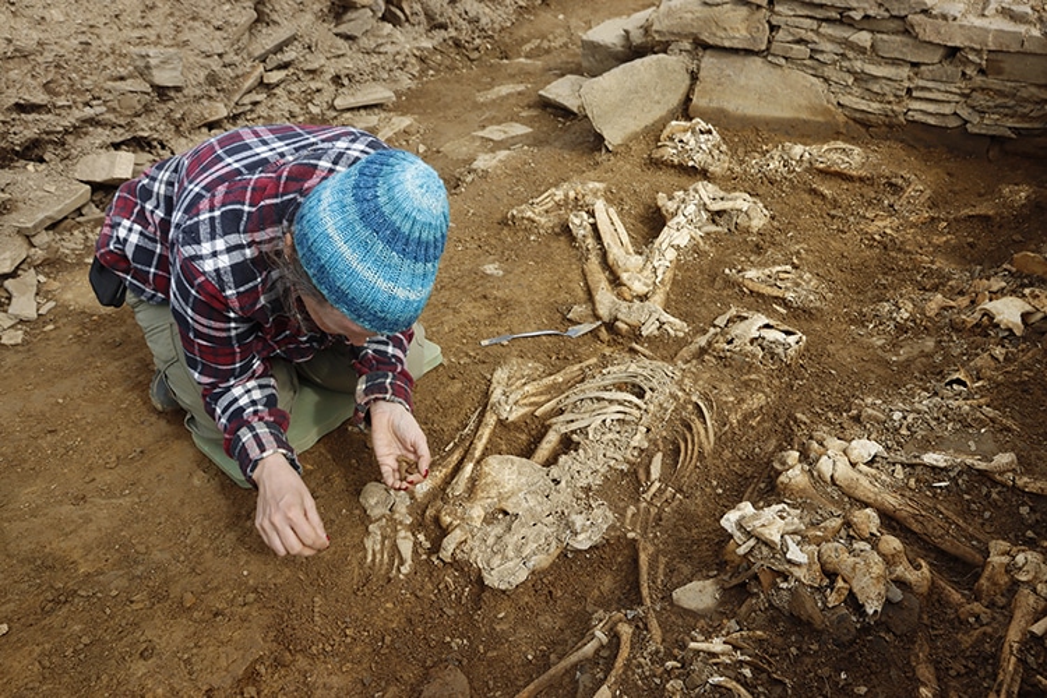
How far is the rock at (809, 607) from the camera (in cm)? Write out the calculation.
Endpoints: (790, 591), (825, 626)
Physical size ~ 13.4 cm
Size in pixels = sqrt((825 - 790)**2 + (626 - 591)**2) = 49 px
Focal length ~ 780 px
Depth = focal length * physical size / size in pixels = 780 * 13.4 / 49 = 213.3 cm
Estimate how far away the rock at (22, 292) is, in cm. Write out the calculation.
Endpoints: (30, 269), (30, 321)
Physical size ~ 26.4 cm
Size in pixels = 321 - 269 = 52 px
Depth = focal length * physical size / size in pixels = 780 * 26.4 / 52 = 396.0 cm
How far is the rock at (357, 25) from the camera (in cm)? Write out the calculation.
Endpoints: (339, 36), (370, 9)
Physical size ~ 32.3 cm
Size in pixels = sqrt((370 - 339)**2 + (36 - 9)**2) = 41 px
Depth = focal length * physical size / size in pixels = 780 * 32.3 / 41 = 614.5 cm
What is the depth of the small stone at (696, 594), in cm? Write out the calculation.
Endpoints: (671, 593), (722, 593)
Physical size ~ 14.9 cm
Size in pixels = 722 - 671 = 51 px
Depth = focal length * physical size / size in pixels = 780 * 14.9 / 51 = 227.9 cm
